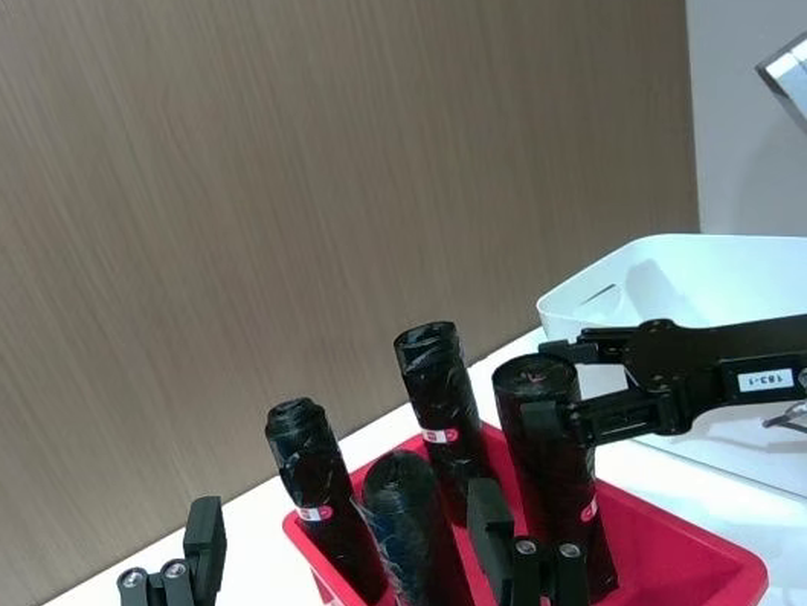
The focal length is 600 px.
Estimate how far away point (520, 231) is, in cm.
70.7
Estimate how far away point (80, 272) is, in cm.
50.6
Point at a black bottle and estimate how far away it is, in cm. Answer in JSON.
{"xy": [409, 541], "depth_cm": 28.9}
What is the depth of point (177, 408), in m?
0.565
